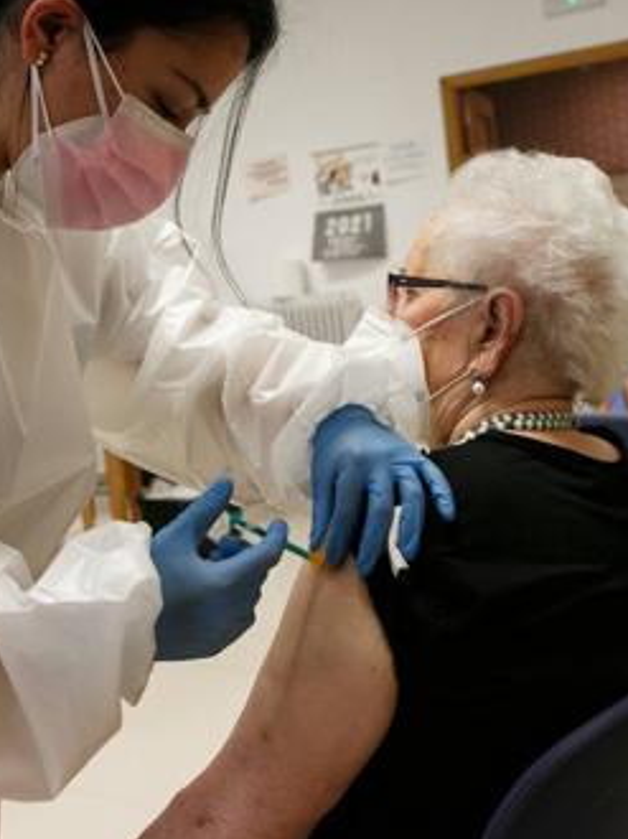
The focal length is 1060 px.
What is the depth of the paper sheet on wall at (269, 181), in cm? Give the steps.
Opposite edges: (266, 157), (266, 199)
Physical size ≈ 23.2 cm
Apparent size = 199 - 157 = 42 px
Depth = focal length · physical size / apparent size = 1060 · 23.2 / 42 = 585.5 cm
